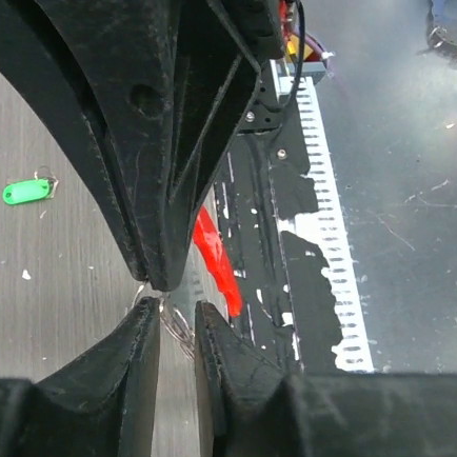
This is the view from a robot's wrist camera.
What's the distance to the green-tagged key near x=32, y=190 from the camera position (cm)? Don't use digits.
forty-six centimetres
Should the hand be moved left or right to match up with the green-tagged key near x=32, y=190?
left
